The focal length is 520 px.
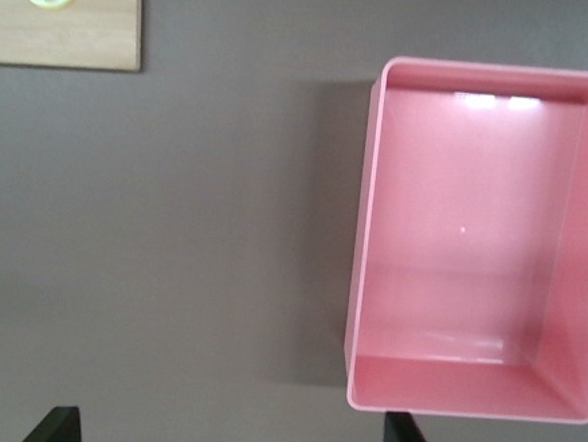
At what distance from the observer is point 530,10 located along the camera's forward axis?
0.522 m

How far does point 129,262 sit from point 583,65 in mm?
511

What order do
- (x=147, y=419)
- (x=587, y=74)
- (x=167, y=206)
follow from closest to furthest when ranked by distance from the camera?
(x=587, y=74) < (x=167, y=206) < (x=147, y=419)

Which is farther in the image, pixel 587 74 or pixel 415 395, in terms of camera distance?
pixel 415 395

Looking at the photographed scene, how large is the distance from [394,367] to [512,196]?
0.721 feet

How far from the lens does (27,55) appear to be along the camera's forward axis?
505 mm

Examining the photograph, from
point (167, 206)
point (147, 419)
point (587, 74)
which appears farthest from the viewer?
point (147, 419)

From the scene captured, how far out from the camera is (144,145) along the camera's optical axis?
534 millimetres

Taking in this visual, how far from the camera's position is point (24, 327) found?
567mm

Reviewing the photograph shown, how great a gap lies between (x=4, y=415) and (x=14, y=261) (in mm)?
190

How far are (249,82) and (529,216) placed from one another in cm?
32.7

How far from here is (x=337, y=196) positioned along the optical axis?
55.1cm

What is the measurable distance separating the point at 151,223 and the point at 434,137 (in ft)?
1.014

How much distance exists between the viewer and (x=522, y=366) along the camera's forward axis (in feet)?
1.931

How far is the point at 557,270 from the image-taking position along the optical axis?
569 mm

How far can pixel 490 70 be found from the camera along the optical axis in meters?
0.442

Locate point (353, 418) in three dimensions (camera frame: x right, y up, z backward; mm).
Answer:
(69, -228, -598)

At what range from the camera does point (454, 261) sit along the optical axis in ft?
1.857

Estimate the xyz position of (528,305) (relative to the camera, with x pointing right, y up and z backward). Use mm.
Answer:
(257, -93, -578)

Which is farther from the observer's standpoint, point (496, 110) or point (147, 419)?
point (147, 419)

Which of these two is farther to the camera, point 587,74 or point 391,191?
point 391,191

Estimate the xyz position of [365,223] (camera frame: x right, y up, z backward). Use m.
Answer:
(0.063, -0.003, -0.466)

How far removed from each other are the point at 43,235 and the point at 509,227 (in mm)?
500
